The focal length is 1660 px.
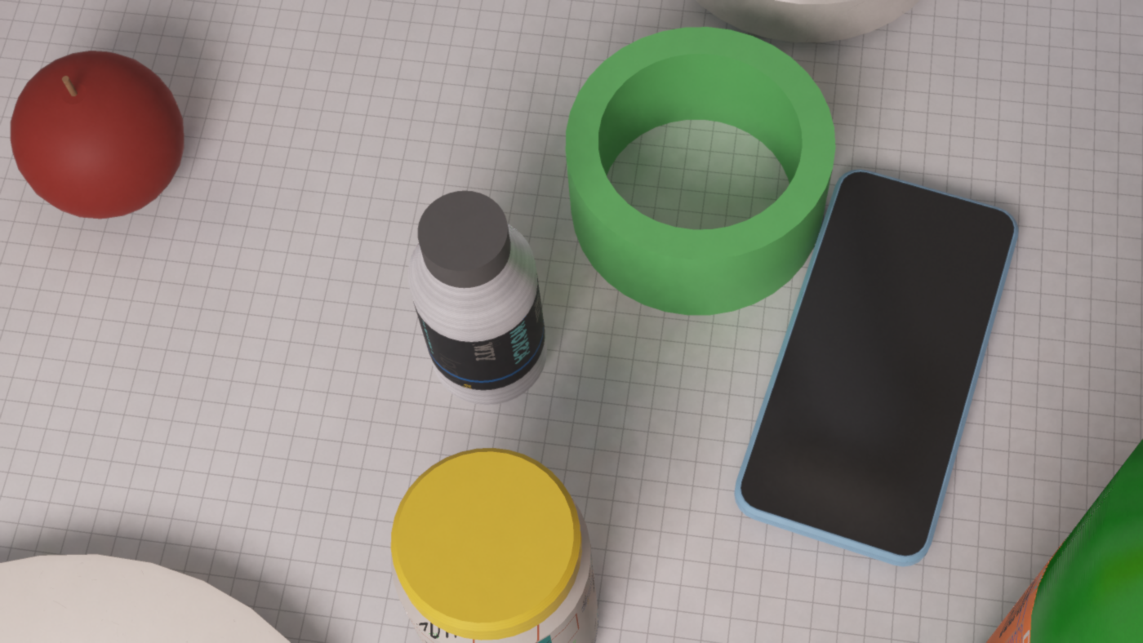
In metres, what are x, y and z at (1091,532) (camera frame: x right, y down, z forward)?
(0.118, 0.048, 0.376)

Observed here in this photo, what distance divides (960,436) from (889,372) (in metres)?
0.035

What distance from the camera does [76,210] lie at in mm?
642

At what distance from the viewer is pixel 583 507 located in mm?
613

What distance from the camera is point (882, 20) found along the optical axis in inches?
26.98

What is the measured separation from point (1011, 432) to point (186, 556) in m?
0.308

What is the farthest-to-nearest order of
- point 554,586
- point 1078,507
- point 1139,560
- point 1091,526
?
point 1078,507 > point 554,586 > point 1091,526 > point 1139,560

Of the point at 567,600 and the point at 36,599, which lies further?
the point at 36,599

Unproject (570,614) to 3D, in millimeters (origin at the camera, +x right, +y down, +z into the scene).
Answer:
(0, 89, 508)

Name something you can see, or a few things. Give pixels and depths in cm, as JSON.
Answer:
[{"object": "bottle", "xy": [478, 299], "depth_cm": 56.0}, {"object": "jar", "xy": [493, 553], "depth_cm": 49.6}]

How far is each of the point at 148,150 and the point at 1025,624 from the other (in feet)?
1.217

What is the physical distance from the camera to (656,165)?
671mm

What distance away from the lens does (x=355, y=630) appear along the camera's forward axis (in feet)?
1.960

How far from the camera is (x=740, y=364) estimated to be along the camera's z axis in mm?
634

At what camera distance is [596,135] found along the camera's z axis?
0.623m

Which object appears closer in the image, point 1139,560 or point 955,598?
point 1139,560

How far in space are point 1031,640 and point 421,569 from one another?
176mm

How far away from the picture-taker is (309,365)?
64.1cm
